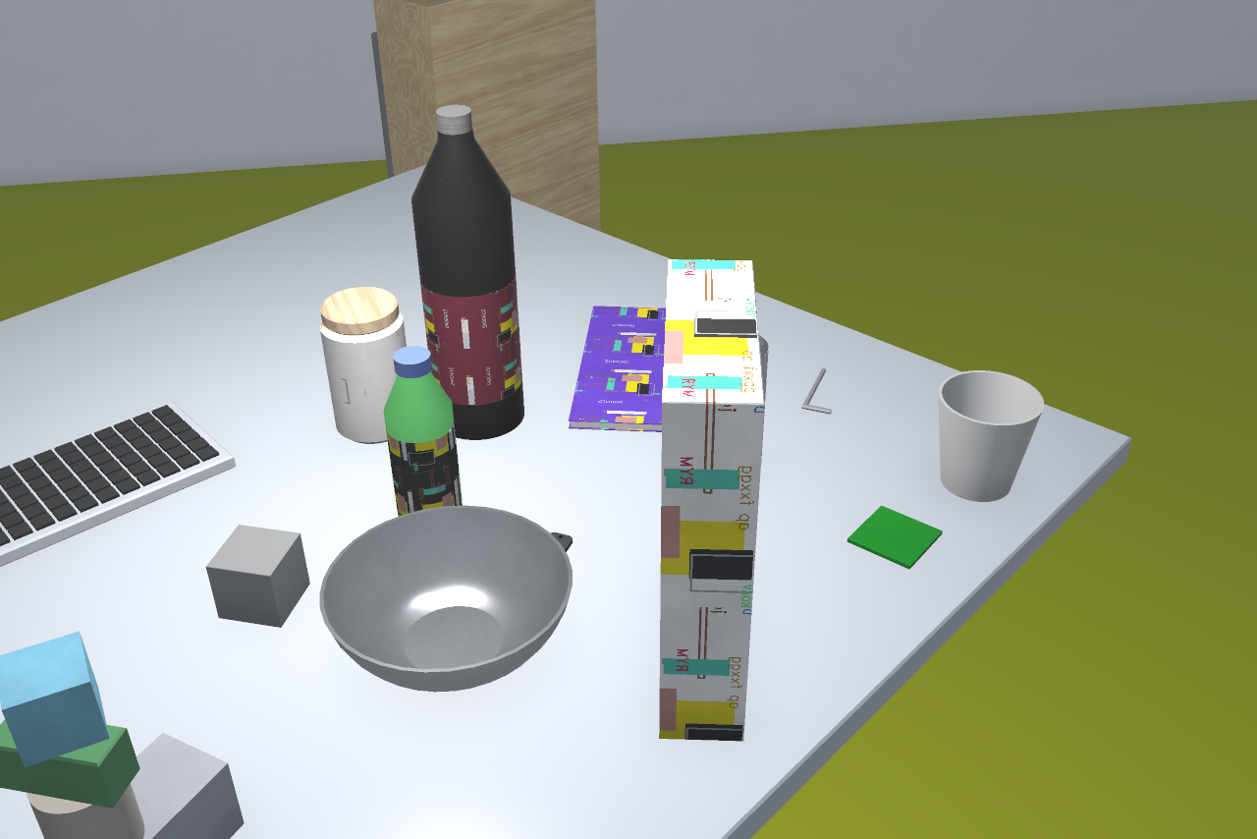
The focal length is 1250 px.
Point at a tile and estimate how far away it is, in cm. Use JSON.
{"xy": [895, 536], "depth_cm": 106.7}
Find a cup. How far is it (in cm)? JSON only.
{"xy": [982, 446], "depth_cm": 107.0}
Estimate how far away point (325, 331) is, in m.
1.141
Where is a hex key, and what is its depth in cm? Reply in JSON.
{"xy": [811, 394], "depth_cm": 125.6}
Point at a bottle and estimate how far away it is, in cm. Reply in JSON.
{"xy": [420, 435], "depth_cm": 101.8}
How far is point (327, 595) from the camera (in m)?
0.929
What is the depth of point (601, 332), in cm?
135.5
